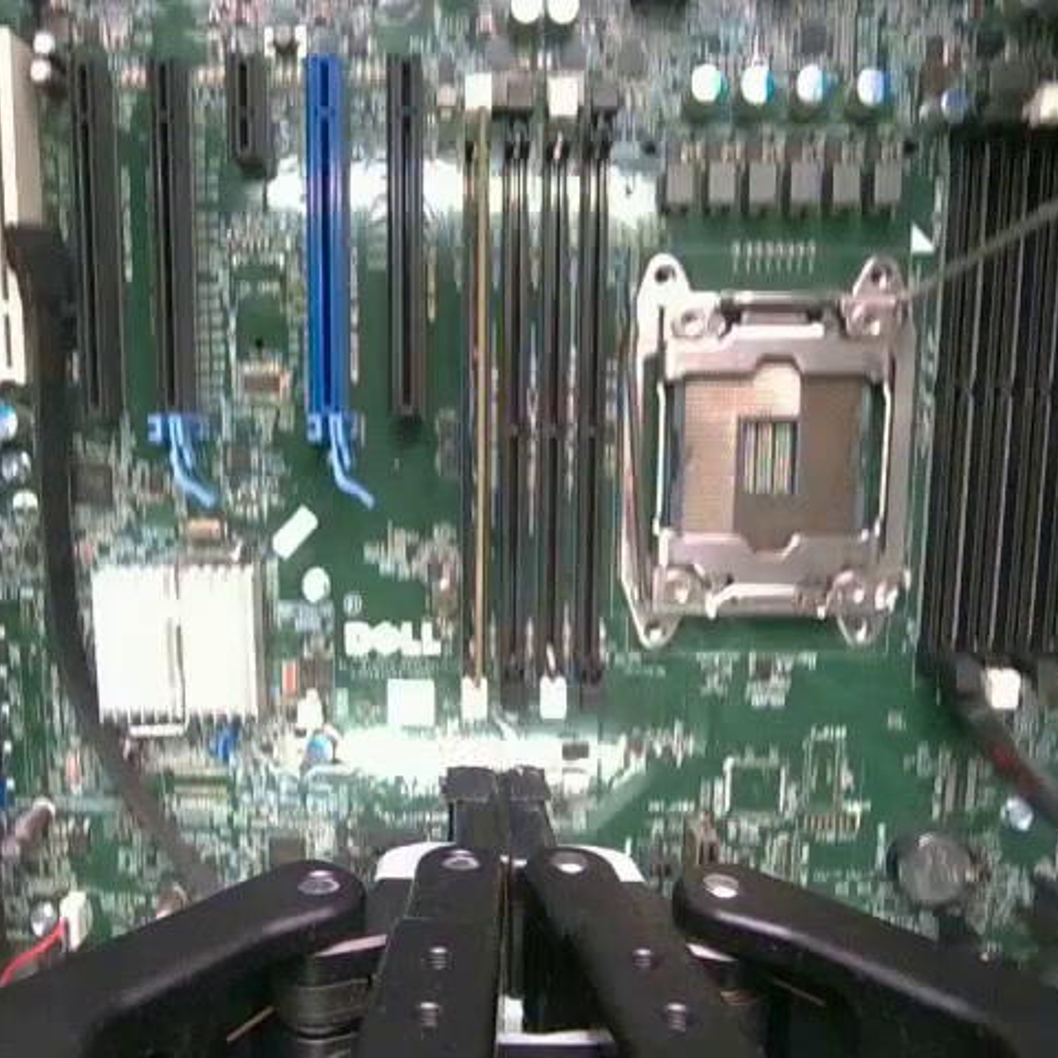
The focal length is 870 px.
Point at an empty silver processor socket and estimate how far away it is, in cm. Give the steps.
Location: (770, 452)
Edge pixels: (763, 616), (770, 292)
Size in the image = √((770 − 763)² + (616 − 292)²) = 324 px
Real size ≈ 8.6 cm
Depth = focal length × real size ÷ size in the image = 870 × 8.6 ÷ 324 = 23.1 cm
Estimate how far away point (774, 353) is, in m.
0.225
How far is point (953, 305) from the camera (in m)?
0.226
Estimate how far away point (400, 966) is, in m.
0.083
